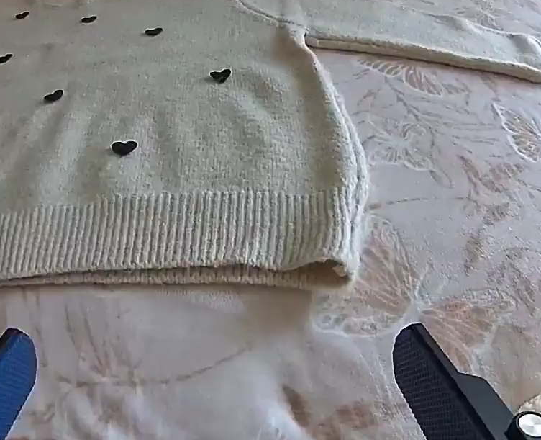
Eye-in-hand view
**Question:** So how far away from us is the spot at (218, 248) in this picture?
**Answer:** The camera is 11.0 inches from the spot at (218, 248).

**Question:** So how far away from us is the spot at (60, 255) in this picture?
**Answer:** The camera is 10.6 inches from the spot at (60, 255).

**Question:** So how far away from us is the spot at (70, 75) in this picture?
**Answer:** The camera is 16.0 inches from the spot at (70, 75).

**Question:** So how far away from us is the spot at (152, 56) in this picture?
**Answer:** The camera is 17.0 inches from the spot at (152, 56).

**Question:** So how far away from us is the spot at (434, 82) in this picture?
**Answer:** The camera is 17.5 inches from the spot at (434, 82).

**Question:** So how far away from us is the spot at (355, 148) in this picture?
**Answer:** The camera is 13.4 inches from the spot at (355, 148).

